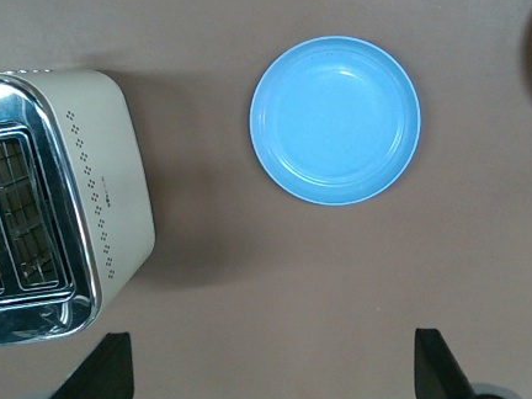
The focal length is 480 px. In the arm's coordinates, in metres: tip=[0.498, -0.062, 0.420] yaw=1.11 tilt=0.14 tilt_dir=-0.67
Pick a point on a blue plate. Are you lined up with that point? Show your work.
Blue plate: pixel (334, 107)
Going straight down, the gripper lands at: (308, 132)
Gap right in the image ≈ 0.031 m
Gap up in the image ≈ 0.029 m
Image right, in the arm's axes = (cos(yaw), sin(yaw)) = (cos(1.11), sin(1.11)) = (0.445, 0.896)
Image up, in the arm's axes = (-sin(yaw), cos(yaw)) = (-0.896, 0.445)
Move = gap right * image right + gap up * image up = 0.031 * (0.445, 0.896) + 0.029 * (-0.896, 0.445) = (-0.012, 0.041) m
Target = tip + move = (0.498, -0.062) + (-0.012, 0.041) = (0.486, -0.021) m
Distance to move = sqrt((-0.012)^2 + 0.041^2) = 0.043 m
Lined up (within 0.02 m)? 0.043 >= 0.02, so no
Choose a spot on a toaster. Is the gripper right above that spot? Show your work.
Toaster: pixel (44, 138)
Going straight down, the gripper lands at: (308, 132)
Gap right in the image ≈ -0.220 m
Gap up in the image ≈ 0.028 m
Image right, in the arm's axes = (cos(yaw), sin(yaw)) = (cos(1.11), sin(1.11)) = (0.445, 0.896)
Image up, in the arm's axes = (-sin(yaw), cos(yaw)) = (-0.896, 0.445)
Move = gap right * image right + gap up * image up = -0.220 * (0.445, 0.896) + 0.028 * (-0.896, 0.445) = (-0.123, -0.185) m
Target = tip + move = (0.498, -0.062) + (-0.123, -0.185) = (0.375, -0.247) m
Distance to move = sqrt((-0.123)^2 + (-0.185)^2) = 0.222 m
Lined up (within 0.02 m)? 0.222 >= 0.02, so no
